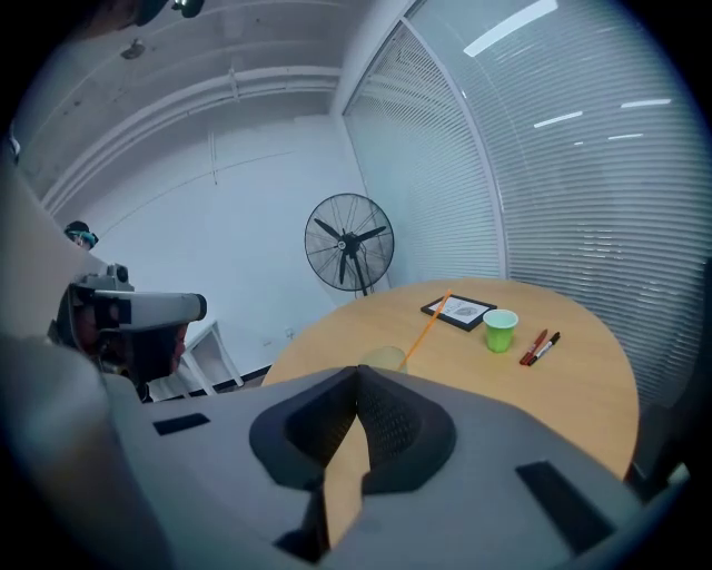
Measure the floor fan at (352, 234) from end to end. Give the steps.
Real span ≈ 75.6 cm
Endpoints: (328, 284), (370, 200)
Span in pixels = √((370 − 328)² + (284 − 200)²) = 94 px
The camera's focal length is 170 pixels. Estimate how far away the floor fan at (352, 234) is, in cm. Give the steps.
Depth = focal length × real span ÷ span in pixels = 170 × 75.6 ÷ 94 = 136.7 cm
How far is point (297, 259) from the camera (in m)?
1.560
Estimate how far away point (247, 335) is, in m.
1.456
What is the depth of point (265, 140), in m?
1.270
